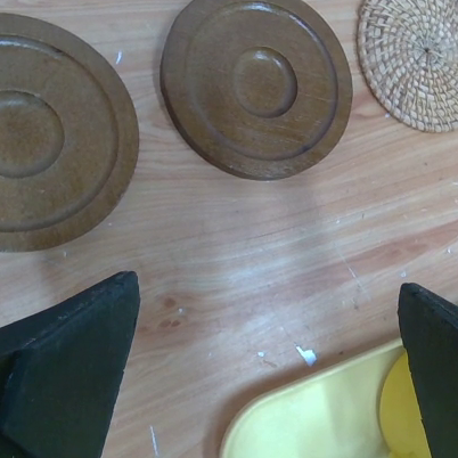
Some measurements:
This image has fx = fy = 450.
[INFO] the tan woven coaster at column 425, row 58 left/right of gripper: Right.
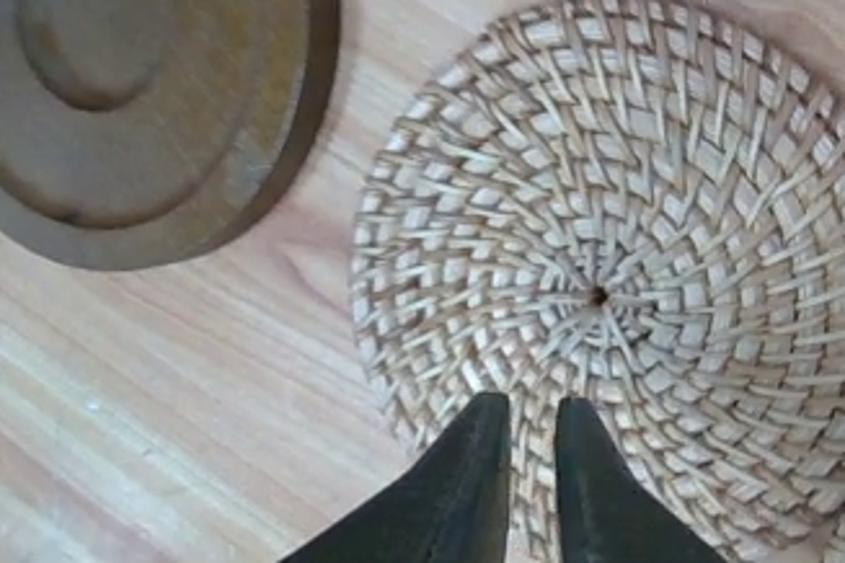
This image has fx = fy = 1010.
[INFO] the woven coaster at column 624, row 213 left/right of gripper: Right.
